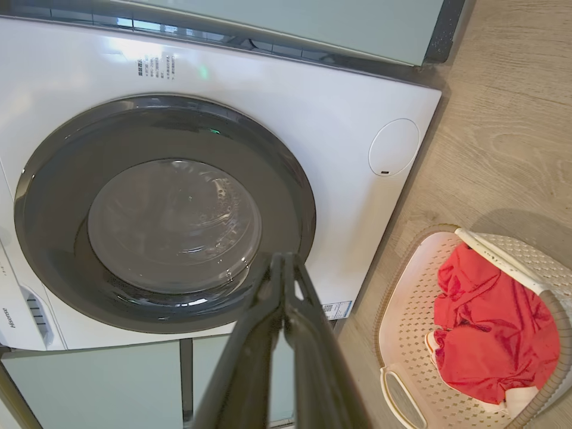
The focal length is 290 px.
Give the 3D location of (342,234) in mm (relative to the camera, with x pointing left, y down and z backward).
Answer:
(-125, 45, -654)

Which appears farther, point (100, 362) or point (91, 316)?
point (100, 362)

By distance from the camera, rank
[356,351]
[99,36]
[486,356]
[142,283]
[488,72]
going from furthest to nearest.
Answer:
[356,351] > [142,283] > [488,72] > [486,356] > [99,36]

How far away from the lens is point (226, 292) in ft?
2.07

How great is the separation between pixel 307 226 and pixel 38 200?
432 millimetres

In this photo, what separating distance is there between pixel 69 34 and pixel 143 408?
897 mm

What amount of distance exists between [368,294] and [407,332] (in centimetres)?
26.5

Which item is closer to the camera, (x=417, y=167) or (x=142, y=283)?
(x=142, y=283)

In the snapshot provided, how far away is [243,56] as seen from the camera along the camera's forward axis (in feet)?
1.38

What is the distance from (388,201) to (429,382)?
0.35 meters

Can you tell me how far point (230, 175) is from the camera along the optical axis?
1.619ft

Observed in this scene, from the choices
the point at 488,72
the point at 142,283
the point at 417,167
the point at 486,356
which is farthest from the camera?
the point at 417,167

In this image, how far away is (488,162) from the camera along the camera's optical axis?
19.37 inches

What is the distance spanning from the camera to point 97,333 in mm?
597

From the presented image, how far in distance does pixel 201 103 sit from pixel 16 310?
20.70 inches

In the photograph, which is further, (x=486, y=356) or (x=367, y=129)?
(x=367, y=129)

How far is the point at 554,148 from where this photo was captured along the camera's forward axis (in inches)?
15.79

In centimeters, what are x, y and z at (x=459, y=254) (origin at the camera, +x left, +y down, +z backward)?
(-25.2, 5.8, -42.8)

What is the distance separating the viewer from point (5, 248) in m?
0.46

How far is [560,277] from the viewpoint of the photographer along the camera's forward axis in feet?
1.06

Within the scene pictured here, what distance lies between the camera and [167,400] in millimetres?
806

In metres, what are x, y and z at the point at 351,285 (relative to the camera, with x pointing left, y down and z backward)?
(-0.167, 0.184, -0.762)

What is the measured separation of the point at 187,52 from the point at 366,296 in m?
0.70
